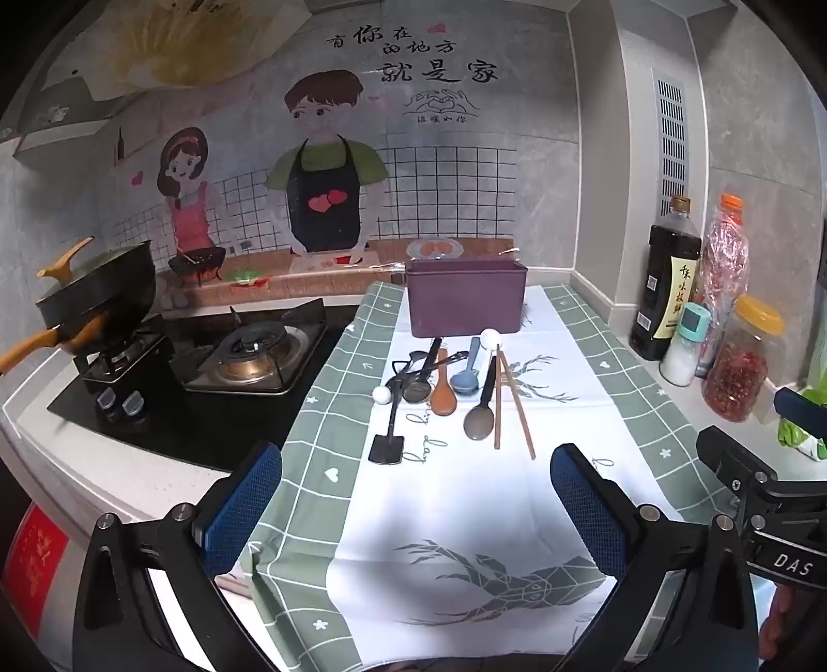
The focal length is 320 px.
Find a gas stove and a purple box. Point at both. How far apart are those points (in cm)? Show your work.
Gas stove: at (199, 388), depth ≈ 39.9 cm
Purple box: at (455, 297), depth ≈ 47.7 cm
Offset in the image plane ≈ 41.0 cm
Depth offset = 47.7 - 39.9 = 7.8 cm
Straight-line distance = sqrt(offset in the image plane^2 + depth offset^2) = sqrt(41.0^2 + 7.8^2) = 41.7 cm
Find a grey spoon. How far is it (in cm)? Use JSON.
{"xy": [478, 423], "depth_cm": 33.6}
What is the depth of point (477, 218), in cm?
61.0
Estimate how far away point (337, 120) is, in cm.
50.9
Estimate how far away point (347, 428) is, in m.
0.329
